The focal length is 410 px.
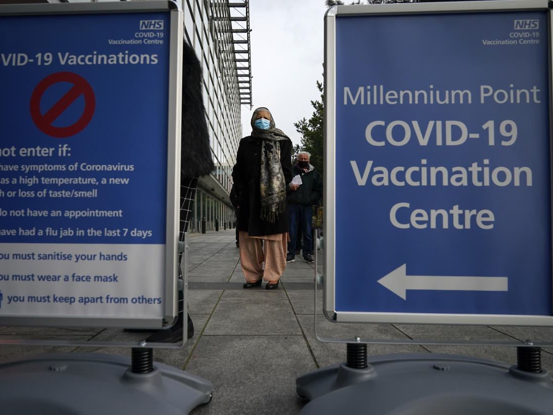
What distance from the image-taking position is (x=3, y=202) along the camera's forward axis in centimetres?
155

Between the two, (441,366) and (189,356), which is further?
(189,356)

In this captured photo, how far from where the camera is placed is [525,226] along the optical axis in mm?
1505

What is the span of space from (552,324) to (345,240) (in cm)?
77

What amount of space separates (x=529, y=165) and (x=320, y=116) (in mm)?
19446

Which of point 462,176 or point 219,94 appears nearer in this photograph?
point 462,176

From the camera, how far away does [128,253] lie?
5.01 ft

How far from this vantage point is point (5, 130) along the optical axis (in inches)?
61.6

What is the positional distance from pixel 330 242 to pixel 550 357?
1.67 meters

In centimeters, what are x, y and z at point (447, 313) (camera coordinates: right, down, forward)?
(62, 38, 151)

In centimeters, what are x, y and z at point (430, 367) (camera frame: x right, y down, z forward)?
(59, 62, 160)

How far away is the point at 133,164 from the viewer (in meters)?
1.55

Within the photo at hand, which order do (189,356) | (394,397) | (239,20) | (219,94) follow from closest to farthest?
(394,397)
(189,356)
(219,94)
(239,20)

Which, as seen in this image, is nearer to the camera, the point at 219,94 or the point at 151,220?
the point at 151,220

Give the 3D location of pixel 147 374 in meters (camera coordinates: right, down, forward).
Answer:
(-0.47, 0.60, 1.48)

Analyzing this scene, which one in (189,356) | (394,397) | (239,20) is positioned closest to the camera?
(394,397)

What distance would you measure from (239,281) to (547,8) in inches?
163

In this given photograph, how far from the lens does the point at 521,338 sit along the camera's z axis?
2690 mm

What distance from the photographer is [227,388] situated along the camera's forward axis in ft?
5.96

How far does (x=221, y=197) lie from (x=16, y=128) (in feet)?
134

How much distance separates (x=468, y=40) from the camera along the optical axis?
1.55 metres

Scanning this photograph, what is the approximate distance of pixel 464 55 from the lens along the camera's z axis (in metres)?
1.55

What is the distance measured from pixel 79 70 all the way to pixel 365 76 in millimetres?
1098
